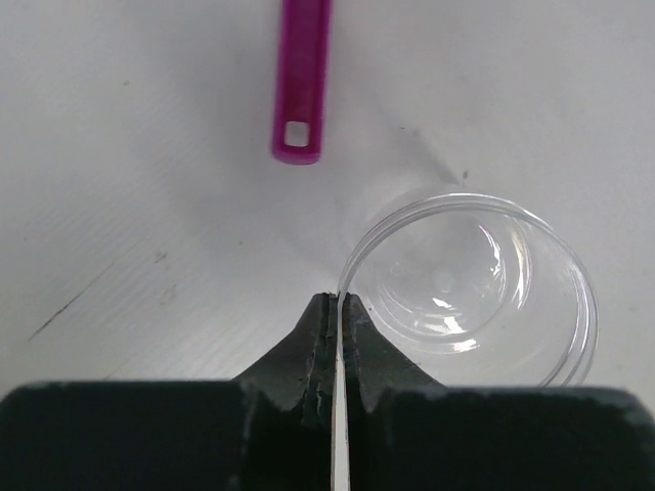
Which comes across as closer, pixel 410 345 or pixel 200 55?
pixel 200 55

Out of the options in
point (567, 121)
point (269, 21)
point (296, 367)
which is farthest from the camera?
point (567, 121)

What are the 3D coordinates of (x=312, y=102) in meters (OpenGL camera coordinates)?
(-0.006, 0.061, -0.191)

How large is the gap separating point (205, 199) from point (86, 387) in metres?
0.195

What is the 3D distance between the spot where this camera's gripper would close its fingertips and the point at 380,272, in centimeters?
8.4

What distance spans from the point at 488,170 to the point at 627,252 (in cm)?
10.0

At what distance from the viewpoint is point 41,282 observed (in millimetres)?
223

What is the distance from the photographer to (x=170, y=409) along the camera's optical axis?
0.033 m

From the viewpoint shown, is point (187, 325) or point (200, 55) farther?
point (187, 325)

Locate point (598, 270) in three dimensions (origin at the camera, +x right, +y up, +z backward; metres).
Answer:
(0.157, -0.014, -0.248)

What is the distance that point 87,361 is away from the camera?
0.232 metres

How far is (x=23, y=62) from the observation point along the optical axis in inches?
8.12

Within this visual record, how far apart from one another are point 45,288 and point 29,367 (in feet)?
0.142

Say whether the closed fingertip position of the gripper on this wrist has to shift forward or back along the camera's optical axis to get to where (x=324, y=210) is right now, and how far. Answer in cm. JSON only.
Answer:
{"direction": "forward", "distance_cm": 8.0}

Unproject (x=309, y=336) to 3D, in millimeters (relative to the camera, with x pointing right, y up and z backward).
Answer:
(-4, -21, -102)

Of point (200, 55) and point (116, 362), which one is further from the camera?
point (116, 362)

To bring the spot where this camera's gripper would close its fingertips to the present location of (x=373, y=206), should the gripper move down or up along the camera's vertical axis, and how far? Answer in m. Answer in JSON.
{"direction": "up", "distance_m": 0.041}

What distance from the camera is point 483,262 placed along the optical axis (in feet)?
0.765

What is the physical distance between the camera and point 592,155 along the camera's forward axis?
9.30 inches

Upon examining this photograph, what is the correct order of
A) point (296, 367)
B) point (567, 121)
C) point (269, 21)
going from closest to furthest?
point (296, 367) → point (269, 21) → point (567, 121)

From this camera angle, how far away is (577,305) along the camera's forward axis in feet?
0.813

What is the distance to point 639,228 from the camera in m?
0.246

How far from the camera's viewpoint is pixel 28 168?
0.702 feet

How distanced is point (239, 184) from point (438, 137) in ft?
0.341

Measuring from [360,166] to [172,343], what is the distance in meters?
0.134

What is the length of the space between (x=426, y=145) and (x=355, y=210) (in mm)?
49

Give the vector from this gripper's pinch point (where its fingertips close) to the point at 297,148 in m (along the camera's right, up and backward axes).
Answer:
(-0.018, 0.062, -0.045)
